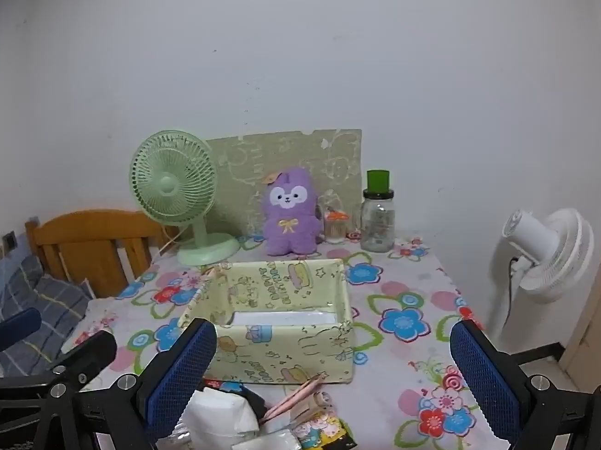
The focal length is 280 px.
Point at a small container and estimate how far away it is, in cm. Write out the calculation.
Pixel: (376, 211)
Endpoints: (377, 169), (377, 252)
Size in pixels = 252 − 169 = 83 px
True size ≈ 18.9 cm
Distance from the camera = focal length × true size / size in pixels = 280 × 18.9 / 83 = 63.8 cm
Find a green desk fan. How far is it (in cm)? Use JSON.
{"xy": [172, 175], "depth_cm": 49.9}
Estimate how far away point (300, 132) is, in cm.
69.1
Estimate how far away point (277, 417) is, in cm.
24.2
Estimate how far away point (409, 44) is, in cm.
59.3
